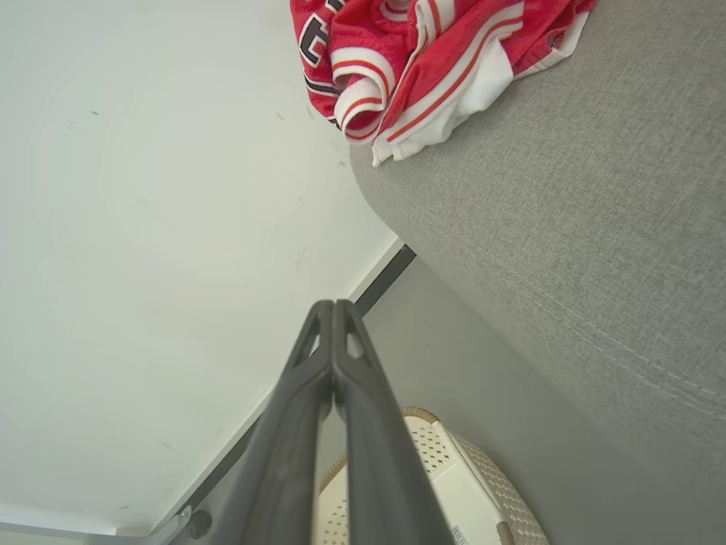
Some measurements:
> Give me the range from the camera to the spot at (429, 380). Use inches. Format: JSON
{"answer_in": 24.3}
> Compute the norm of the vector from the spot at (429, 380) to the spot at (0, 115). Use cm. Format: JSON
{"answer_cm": 74.5}
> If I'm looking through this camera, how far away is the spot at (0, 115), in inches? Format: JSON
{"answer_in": 18.2}
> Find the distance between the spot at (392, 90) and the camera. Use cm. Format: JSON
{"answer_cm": 24.8}
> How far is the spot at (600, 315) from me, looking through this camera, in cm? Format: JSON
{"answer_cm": 17.2}
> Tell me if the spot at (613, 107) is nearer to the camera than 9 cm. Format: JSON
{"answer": false}
